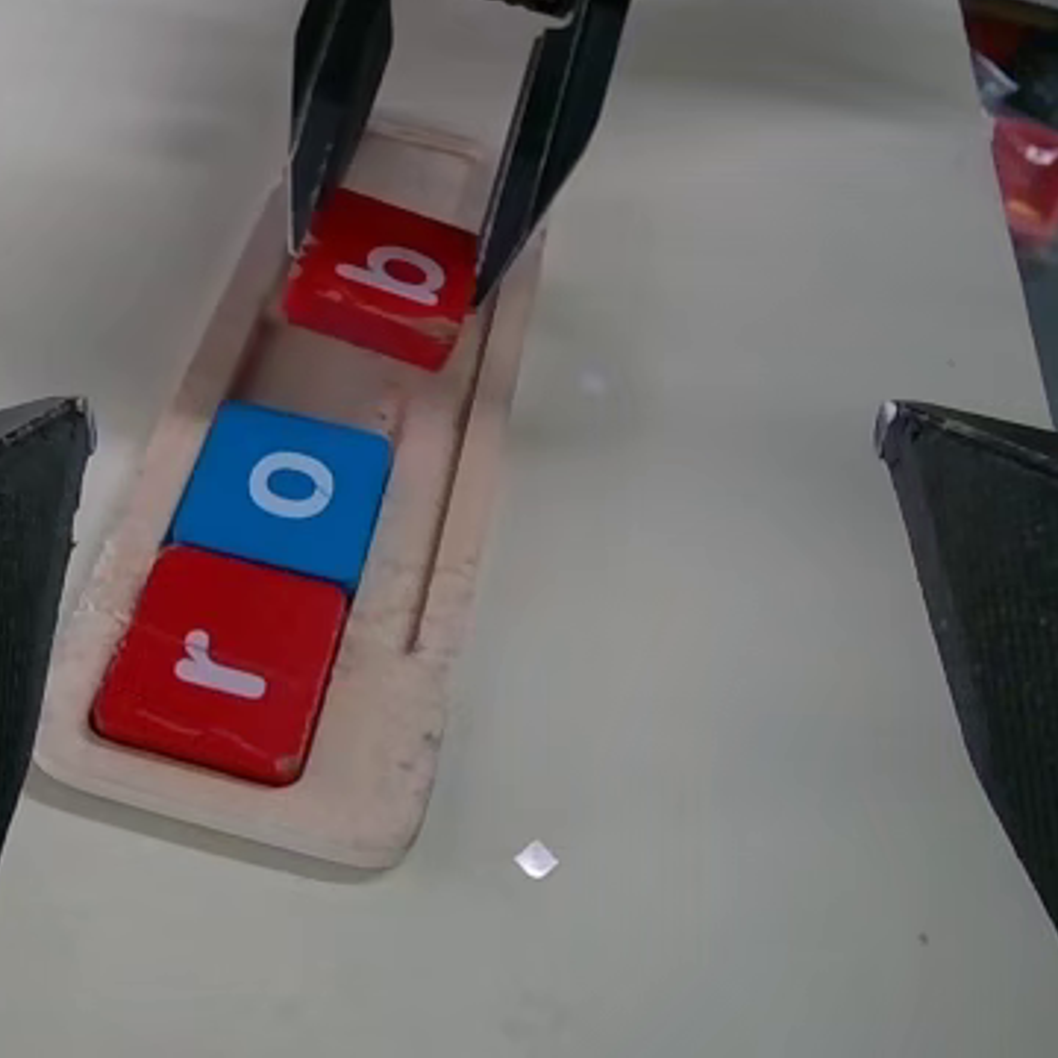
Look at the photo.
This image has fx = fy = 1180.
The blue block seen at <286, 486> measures 29 mm across.
